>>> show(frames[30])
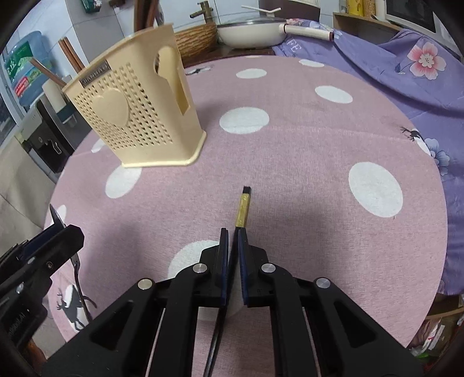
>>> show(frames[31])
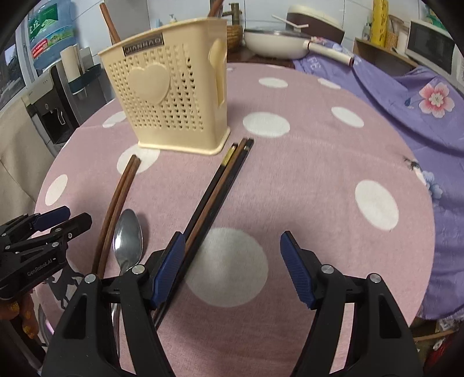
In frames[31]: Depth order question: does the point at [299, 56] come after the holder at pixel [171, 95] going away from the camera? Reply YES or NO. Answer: YES
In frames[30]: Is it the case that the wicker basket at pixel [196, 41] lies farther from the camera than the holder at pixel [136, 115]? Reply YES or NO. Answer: YES
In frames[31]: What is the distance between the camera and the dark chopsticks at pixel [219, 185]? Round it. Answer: 18 cm
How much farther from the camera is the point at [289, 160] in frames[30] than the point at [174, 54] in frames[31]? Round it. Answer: 6 cm
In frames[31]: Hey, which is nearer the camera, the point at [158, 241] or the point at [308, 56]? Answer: The point at [158, 241]
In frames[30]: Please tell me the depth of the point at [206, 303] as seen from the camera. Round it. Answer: 7 cm
